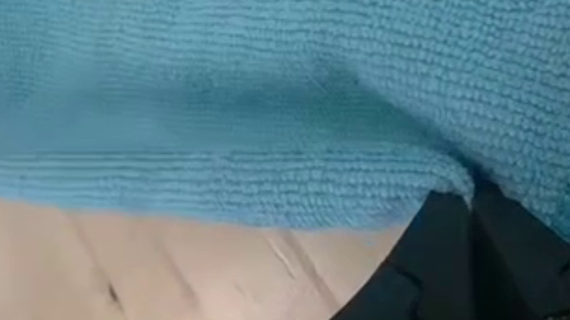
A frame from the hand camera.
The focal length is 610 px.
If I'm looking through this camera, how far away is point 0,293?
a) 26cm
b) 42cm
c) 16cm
a
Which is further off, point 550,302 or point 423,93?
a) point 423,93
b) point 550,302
a
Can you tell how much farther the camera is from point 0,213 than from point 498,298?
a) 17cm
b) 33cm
a
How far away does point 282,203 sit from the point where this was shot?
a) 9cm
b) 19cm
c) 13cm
c
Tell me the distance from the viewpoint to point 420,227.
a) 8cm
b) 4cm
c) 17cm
a
